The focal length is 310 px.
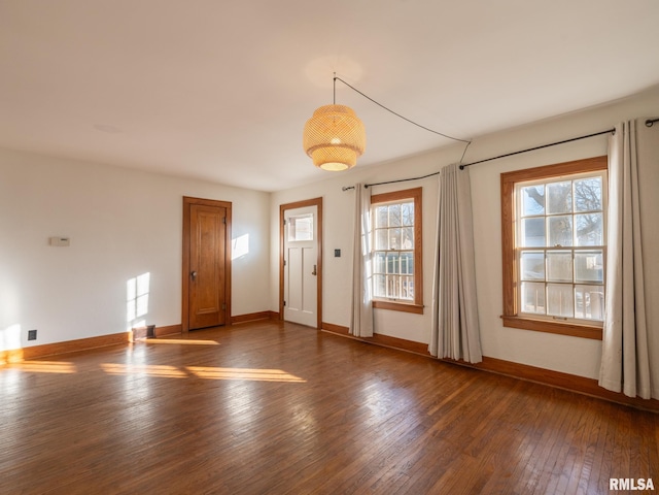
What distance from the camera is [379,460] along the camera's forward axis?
2031 millimetres

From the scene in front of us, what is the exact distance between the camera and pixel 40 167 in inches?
165

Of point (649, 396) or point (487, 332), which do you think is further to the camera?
point (487, 332)

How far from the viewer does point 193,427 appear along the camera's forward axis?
2.40 metres

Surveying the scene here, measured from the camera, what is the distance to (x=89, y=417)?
8.39 ft

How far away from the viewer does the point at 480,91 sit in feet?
8.69

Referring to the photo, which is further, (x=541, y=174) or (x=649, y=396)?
(x=541, y=174)

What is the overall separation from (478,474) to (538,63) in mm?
2812

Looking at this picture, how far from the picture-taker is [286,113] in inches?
119

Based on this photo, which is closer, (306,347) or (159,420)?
(159,420)

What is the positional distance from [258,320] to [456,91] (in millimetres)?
5377

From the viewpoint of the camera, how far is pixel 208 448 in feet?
7.06

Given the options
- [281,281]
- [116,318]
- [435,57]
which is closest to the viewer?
[435,57]

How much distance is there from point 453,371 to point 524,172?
234 centimetres

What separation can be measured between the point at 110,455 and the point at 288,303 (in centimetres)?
426

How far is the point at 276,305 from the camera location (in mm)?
6566

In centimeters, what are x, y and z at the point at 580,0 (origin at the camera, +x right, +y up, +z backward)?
(138, 136, -172)

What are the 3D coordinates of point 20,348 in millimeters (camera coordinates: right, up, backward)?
(-3974, -1290, -4008)

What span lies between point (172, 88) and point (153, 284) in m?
3.56

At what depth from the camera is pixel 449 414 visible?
263 cm

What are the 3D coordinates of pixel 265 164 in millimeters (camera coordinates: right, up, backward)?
(-963, 1240, -4668)

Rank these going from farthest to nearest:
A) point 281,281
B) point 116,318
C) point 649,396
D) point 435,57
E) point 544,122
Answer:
1. point 281,281
2. point 116,318
3. point 544,122
4. point 649,396
5. point 435,57

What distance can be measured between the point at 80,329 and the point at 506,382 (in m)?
5.52
